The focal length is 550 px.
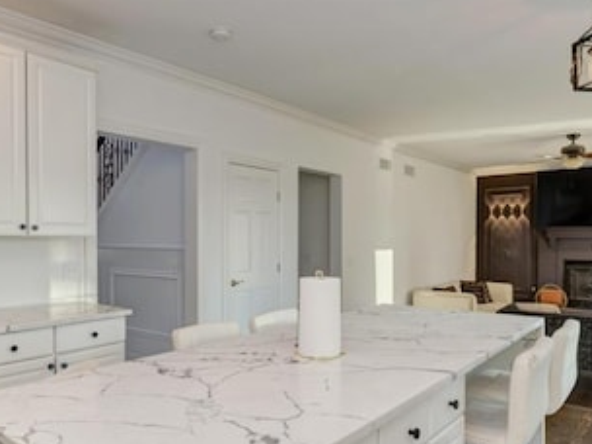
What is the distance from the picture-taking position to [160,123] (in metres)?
3.94

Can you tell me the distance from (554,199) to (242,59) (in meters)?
7.20

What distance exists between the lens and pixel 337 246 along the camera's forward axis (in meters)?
6.15

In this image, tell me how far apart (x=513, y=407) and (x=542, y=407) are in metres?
0.35

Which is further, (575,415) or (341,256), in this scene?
(341,256)

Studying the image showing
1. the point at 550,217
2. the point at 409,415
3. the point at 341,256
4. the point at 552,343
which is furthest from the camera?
the point at 550,217

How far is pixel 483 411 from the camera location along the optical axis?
234cm

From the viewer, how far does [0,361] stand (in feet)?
8.47

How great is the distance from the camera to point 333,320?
1.99 metres

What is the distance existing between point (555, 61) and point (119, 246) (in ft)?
12.8

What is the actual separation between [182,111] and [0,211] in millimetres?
1690

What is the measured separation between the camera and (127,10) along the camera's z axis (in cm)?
300

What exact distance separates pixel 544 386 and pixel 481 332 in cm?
39

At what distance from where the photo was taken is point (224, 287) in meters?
4.46

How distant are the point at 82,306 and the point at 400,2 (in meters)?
2.54

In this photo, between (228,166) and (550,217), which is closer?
(228,166)

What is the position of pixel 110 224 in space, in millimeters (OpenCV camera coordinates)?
(-1865, 34, 5298)

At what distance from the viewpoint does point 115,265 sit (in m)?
5.08

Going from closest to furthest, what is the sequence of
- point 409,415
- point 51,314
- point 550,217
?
point 409,415, point 51,314, point 550,217

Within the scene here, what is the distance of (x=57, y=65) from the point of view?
3075 mm

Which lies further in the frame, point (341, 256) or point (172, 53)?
point (341, 256)

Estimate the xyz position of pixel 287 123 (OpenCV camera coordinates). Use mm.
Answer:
(-107, -937, 5300)

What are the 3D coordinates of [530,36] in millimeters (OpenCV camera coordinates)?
(1432, -1143, 3552)
